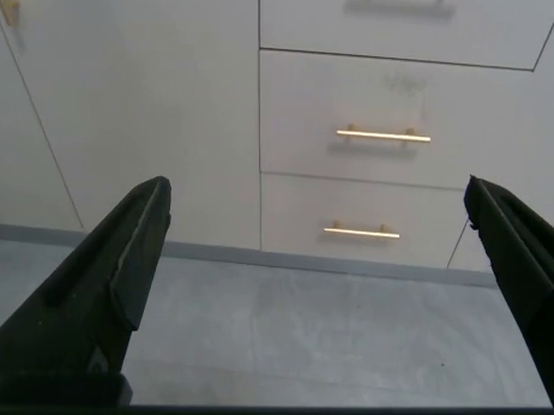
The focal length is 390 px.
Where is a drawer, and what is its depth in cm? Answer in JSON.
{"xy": [481, 25], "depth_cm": 51.8}
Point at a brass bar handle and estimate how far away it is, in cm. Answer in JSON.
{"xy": [350, 132], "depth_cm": 61.0}
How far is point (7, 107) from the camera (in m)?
0.676
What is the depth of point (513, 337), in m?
0.805
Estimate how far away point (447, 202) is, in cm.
69.7
